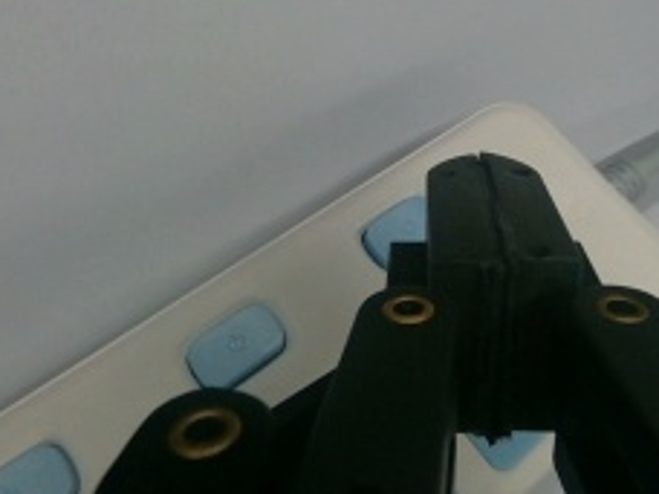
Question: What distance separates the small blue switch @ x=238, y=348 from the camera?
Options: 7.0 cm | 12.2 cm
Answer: 12.2 cm

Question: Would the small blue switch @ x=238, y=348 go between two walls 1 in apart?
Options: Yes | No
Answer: Yes

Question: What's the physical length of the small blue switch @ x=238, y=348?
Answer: 1.8 cm

